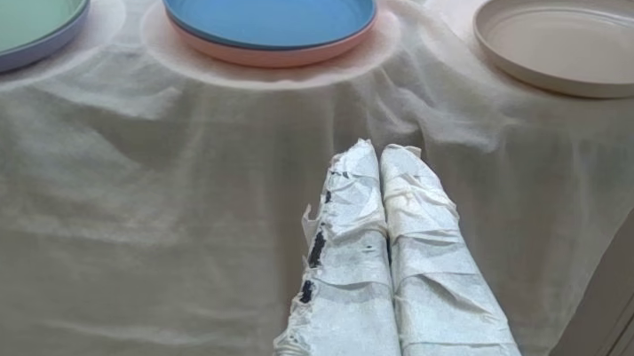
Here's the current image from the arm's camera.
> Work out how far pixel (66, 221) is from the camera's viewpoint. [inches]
I'd estimate 18.0 in.
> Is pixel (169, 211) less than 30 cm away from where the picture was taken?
no
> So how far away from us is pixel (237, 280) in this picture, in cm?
Looks like 49.7 cm.
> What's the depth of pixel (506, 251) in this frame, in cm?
Roughly 53.0 cm from the viewpoint.
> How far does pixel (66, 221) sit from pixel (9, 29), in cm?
Roughly 18.7 cm.
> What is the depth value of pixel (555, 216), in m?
Looks like 0.515 m.
